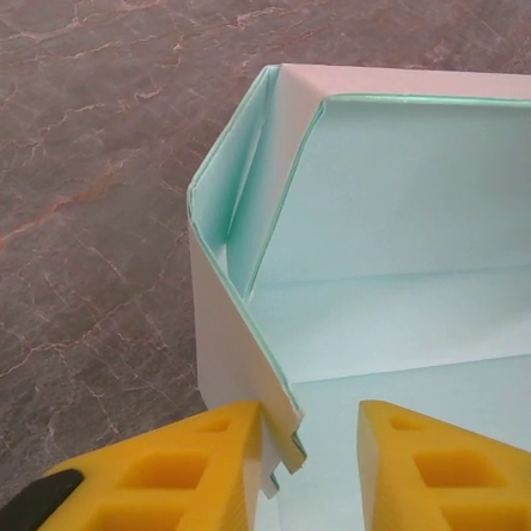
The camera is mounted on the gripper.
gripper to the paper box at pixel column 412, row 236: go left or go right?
Right.
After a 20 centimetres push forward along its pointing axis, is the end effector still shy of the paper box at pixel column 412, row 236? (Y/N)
N.
